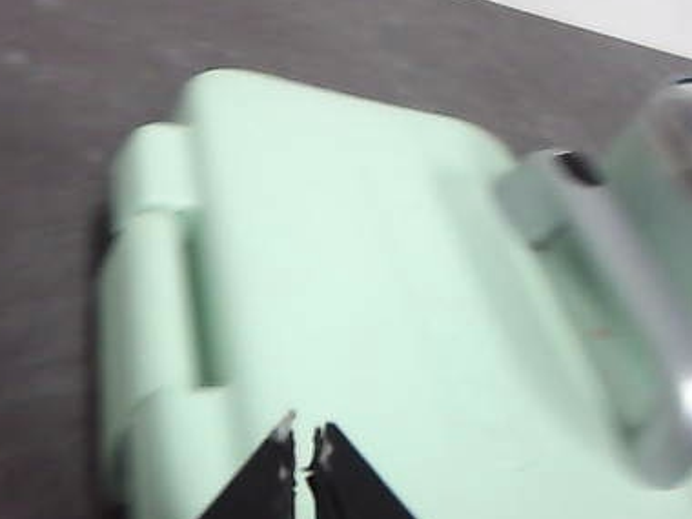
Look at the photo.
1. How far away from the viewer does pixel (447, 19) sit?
28.7 inches
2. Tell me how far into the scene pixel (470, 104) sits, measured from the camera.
24.8 inches
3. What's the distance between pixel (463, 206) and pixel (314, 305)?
4.1 inches
